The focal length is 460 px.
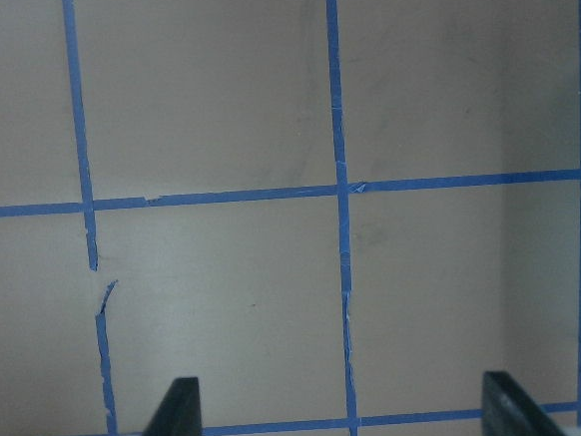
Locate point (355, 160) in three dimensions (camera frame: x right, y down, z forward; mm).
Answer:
(63, -56, 441)

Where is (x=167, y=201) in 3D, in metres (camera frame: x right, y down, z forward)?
(-0.119, -0.016, 0.449)

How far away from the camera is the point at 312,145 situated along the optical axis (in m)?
0.440

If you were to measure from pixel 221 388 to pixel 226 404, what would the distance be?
1.8 centimetres

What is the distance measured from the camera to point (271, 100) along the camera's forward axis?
0.435 m

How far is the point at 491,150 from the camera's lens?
43.7cm

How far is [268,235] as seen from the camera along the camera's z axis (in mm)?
452

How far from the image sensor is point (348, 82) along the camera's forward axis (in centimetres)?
43.2

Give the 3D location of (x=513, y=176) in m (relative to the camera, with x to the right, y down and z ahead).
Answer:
(0.216, -0.041, 0.439)

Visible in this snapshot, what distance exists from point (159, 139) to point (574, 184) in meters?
0.403

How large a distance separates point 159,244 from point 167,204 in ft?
0.135

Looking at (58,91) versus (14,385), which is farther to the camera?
(14,385)

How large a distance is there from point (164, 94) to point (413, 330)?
1.099ft

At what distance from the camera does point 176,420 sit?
120 mm

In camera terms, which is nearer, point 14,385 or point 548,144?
point 548,144

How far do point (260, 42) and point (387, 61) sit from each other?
0.121 meters

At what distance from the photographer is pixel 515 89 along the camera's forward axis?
1.407 ft

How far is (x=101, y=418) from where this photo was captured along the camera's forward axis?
0.479 meters

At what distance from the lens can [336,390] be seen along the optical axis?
0.470m

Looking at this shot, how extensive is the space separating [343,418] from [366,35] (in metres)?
0.380

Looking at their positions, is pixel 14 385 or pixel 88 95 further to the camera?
pixel 14 385
